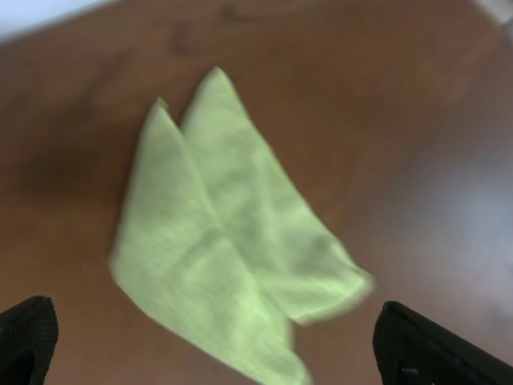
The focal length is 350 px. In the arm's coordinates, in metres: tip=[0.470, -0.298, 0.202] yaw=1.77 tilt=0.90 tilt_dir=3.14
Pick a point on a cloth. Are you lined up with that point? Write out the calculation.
Cloth: pixel (233, 265)
Spot straight below the gripper: (148, 335)
Offset right in the image ≈ 0.069 m
Offset up in the image ≈ 0.058 m
Image right, in the arm's axes = (cos(yaw), sin(yaw)) = (cos(1.77), sin(1.77)) = (-0.198, 0.980)
Image up, in the arm's axes = (-sin(yaw), cos(yaw)) = (-0.980, -0.198)
Move = offset right · image right + offset up · image up = 0.069 · (-0.198, 0.980) + 0.058 · (-0.980, -0.198) = (-0.071, 0.056) m
New position = tip + move = (0.470, -0.298) + (-0.071, 0.056) = (0.399, -0.242) m
Distance to move = √((-0.071)² + 0.056²) = 0.090 m
Lined up (within 0.02 m)? 0.090 ≥ 0.02, so no
